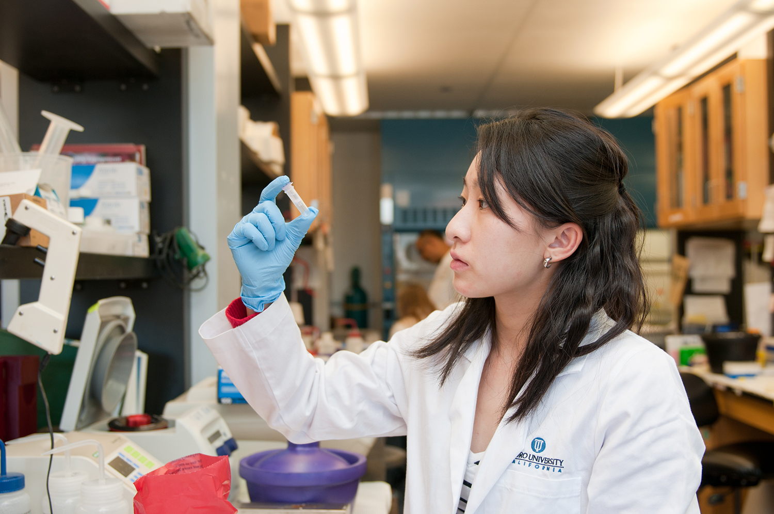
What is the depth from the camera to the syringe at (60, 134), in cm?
124.8
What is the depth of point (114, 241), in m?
1.371
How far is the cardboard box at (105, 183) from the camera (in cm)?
152.1
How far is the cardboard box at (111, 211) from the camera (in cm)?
151.6
